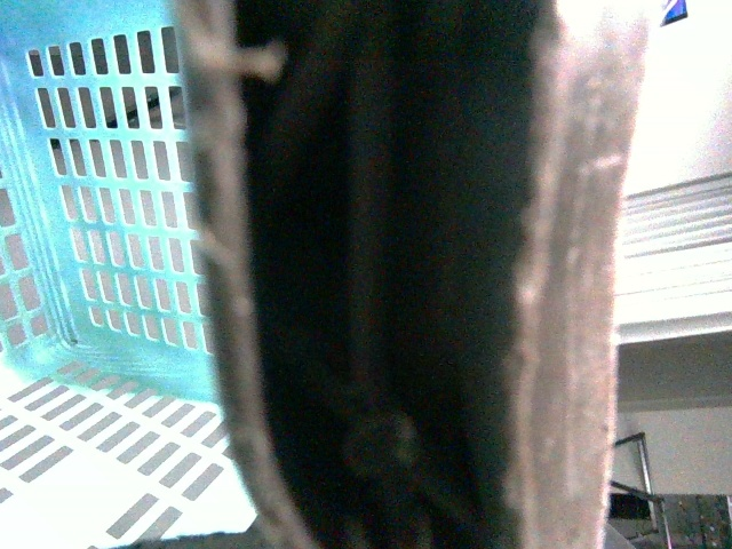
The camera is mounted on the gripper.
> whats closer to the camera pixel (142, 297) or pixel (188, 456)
pixel (188, 456)
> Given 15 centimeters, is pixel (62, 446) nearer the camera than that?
no
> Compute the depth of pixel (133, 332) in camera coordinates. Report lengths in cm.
approximately 30.5 centimeters
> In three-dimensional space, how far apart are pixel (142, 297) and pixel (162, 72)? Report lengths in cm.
approximately 13.9 centimeters
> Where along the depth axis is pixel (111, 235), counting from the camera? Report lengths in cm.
approximately 28.9 centimeters
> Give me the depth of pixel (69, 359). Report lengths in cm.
approximately 31.2 centimeters
